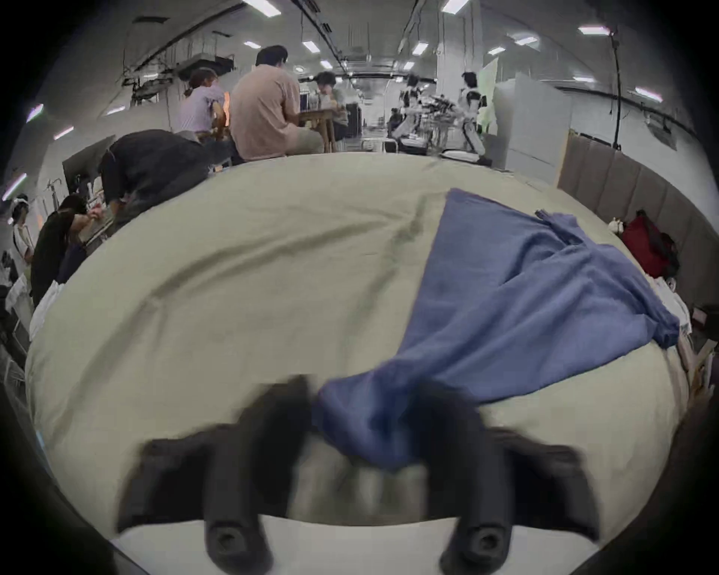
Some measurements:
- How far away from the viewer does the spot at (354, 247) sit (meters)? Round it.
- 0.22 meters
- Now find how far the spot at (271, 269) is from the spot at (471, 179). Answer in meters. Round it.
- 0.59 meters
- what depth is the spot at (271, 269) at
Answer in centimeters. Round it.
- 19 centimeters
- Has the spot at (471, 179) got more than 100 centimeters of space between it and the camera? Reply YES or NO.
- NO
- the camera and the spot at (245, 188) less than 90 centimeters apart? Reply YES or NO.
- YES
